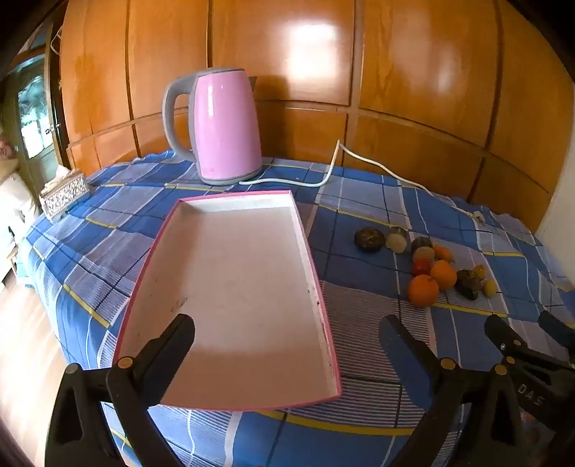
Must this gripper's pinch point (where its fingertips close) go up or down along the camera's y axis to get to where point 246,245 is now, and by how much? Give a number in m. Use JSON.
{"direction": "up", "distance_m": 0.040}

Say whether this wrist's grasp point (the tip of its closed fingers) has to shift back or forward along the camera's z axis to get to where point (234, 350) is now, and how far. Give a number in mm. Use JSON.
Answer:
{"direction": "forward", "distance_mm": 47}

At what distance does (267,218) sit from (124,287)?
22.5 centimetres

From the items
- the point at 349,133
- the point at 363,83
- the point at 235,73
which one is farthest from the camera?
the point at 349,133

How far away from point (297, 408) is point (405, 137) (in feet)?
1.85

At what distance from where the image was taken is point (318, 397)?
0.476 ft

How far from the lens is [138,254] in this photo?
270mm

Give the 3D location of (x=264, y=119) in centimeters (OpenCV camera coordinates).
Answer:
(-5.4, -34.0, 49.8)

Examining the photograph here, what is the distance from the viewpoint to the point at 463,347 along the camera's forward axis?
0.561 ft

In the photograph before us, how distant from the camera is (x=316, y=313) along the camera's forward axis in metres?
0.20

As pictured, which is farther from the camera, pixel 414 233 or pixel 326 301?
pixel 414 233

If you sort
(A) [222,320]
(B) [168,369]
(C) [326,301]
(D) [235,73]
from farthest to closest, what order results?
(D) [235,73] → (C) [326,301] → (A) [222,320] → (B) [168,369]

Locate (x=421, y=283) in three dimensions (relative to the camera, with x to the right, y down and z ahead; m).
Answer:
(0.151, 0.037, 0.210)

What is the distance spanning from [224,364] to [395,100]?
1.889ft

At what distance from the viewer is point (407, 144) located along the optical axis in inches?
17.06

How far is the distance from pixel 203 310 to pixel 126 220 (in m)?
0.29

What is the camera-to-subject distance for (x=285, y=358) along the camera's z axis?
0.17 m

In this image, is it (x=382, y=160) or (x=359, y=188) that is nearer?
(x=359, y=188)

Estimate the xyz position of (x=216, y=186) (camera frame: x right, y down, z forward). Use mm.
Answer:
(-139, -130, 420)

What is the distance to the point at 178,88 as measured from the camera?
0.29 m

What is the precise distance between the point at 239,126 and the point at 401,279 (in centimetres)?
37.5

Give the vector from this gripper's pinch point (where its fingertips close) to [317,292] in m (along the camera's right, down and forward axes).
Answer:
(0.029, 0.004, 0.064)

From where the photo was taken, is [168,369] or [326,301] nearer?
[168,369]

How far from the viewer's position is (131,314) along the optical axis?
0.563ft

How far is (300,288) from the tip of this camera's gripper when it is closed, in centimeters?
10.1

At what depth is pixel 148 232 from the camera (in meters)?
0.31

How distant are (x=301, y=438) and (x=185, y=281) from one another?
0.20m
